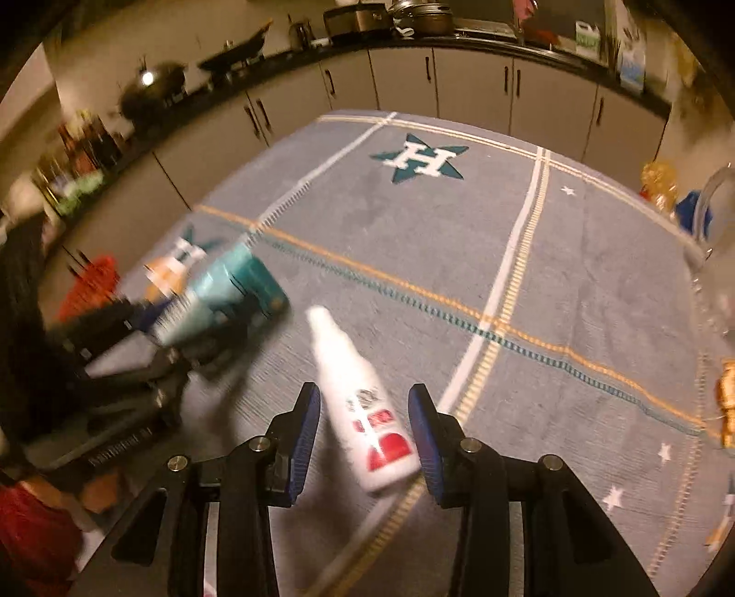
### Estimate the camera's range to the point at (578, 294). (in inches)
6 in.

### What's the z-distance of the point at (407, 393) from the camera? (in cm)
I'd say 14 cm.

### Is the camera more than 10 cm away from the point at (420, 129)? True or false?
True

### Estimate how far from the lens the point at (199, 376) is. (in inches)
About 7 in.

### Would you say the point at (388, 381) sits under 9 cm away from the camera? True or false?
False

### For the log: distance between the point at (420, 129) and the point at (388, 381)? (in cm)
Close to 32 cm.

